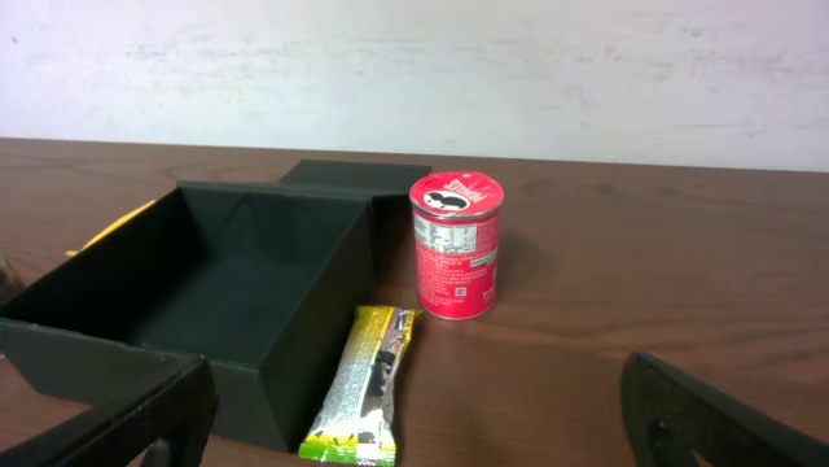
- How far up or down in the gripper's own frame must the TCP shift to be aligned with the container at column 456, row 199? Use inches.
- down: 1.5 in
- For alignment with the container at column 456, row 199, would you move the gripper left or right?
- right
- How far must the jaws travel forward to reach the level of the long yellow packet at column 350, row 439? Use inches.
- roughly 4.1 in
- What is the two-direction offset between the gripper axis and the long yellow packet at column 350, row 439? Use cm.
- left: 3.6 cm / down: 14.5 cm
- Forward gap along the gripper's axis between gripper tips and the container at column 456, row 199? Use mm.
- roughly 223 mm
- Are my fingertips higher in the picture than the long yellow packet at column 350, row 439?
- yes
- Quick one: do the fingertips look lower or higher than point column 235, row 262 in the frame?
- lower
